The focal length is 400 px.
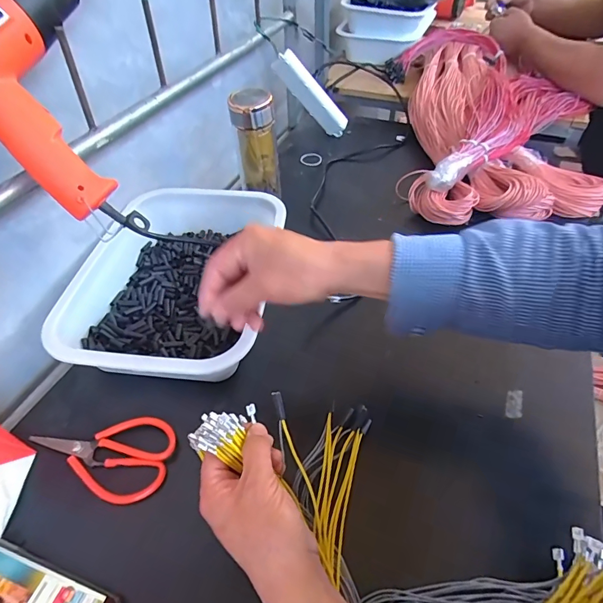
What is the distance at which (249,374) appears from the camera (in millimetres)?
492

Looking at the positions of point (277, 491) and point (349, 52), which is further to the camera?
point (349, 52)

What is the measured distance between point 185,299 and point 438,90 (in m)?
0.707

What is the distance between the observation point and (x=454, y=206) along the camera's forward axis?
0.637 meters

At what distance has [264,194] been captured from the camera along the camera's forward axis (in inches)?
23.86

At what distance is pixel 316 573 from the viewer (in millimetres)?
291

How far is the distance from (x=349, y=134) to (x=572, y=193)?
466 millimetres

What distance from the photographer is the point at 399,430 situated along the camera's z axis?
19.23 inches

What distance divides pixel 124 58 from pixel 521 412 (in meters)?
0.675

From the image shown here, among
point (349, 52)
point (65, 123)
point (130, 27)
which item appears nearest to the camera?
point (65, 123)

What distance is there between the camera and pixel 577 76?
2.892 feet

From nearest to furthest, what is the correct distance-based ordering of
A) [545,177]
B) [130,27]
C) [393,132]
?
1. [130,27]
2. [545,177]
3. [393,132]

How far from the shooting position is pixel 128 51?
1.798ft

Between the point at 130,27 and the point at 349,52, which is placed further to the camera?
the point at 349,52

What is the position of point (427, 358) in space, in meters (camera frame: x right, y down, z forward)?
(0.156, 0.070, 0.492)

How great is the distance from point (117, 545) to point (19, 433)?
185 millimetres

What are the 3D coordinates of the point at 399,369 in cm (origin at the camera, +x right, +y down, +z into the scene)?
(12.3, 8.5, 50.0)

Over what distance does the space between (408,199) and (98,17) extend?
0.512 m

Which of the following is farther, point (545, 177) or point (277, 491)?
point (545, 177)

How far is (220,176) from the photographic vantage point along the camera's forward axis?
88.3 cm

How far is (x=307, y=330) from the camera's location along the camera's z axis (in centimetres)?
50.3

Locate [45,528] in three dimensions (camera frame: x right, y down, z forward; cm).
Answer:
(-24.0, 21.2, 37.3)

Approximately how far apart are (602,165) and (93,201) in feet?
3.649
